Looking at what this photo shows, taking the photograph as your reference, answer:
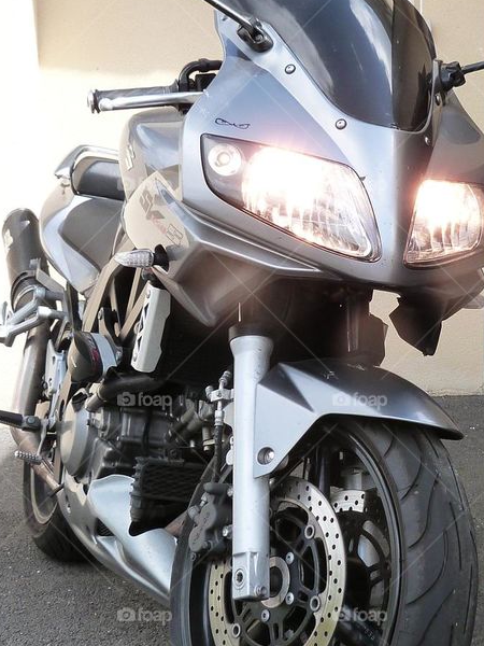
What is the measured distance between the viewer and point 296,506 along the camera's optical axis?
1.84m

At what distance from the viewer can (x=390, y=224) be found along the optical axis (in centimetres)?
167

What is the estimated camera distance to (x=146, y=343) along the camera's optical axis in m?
2.24

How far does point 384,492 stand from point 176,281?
1.74 ft

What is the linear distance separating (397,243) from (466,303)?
0.31 m

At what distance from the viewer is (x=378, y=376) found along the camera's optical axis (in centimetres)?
183

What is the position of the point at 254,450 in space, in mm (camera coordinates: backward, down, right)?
(-1774, 204, 20)

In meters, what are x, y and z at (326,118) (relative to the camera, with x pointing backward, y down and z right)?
(-1.73, -0.32, 0.13)

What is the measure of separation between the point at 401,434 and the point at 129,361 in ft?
2.76

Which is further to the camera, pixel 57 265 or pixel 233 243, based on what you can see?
pixel 57 265

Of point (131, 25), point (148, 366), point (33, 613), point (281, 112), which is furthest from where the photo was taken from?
point (131, 25)

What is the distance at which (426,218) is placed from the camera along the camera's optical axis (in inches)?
68.9

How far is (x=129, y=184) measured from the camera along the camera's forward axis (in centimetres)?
226

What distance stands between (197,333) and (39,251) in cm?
141

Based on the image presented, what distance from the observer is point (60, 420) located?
2885mm

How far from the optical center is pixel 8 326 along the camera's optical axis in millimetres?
3301

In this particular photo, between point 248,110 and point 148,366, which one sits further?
point 148,366

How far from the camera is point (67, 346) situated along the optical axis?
10.2 ft

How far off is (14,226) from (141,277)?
132cm

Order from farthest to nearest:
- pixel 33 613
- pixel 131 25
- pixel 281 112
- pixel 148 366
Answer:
pixel 131 25 > pixel 33 613 > pixel 148 366 > pixel 281 112

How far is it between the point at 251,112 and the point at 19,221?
6.41ft

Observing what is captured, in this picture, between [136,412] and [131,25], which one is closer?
[136,412]

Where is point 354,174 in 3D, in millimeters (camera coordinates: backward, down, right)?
(-1687, -226, 172)
